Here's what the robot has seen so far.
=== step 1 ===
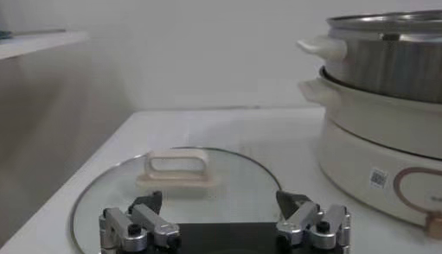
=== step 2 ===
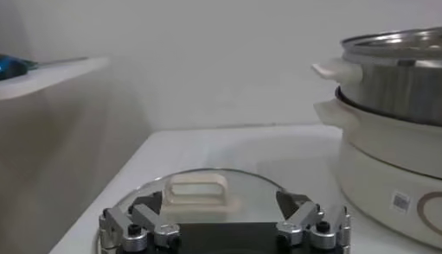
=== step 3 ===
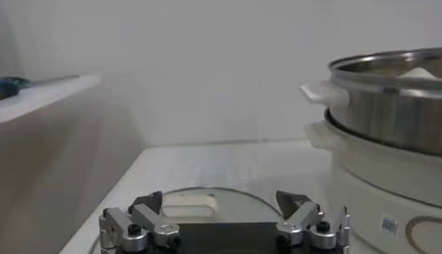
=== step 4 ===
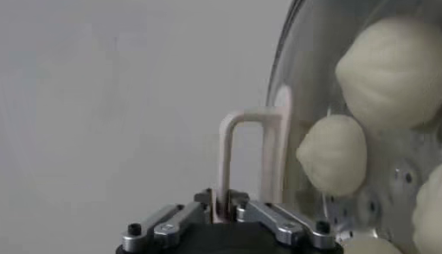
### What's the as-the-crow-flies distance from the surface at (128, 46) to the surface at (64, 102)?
Around 148 mm

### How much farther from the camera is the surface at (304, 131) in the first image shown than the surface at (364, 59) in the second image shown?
250 mm

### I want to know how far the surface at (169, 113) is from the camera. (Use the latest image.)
Around 502 mm

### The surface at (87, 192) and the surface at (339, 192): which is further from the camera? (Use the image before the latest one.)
The surface at (87, 192)

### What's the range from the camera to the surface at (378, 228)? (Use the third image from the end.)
Around 361 mm

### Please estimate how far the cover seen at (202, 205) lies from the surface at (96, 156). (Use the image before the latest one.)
Around 504 mm

